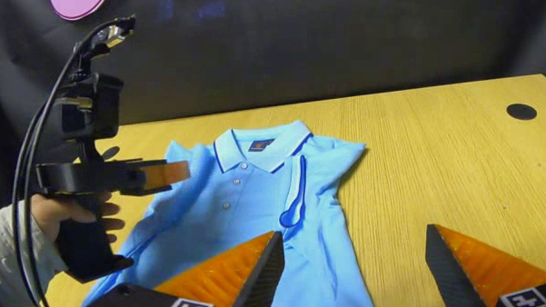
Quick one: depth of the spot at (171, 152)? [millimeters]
Somewhere near 497 mm.
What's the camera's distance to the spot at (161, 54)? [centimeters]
It's about 54.1 cm away.
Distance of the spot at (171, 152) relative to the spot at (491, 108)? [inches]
It's about 22.2 in.
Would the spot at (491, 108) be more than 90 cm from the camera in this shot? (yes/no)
no
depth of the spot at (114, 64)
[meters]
Around 0.560 m.
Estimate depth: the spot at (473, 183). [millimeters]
289 mm, roughly.
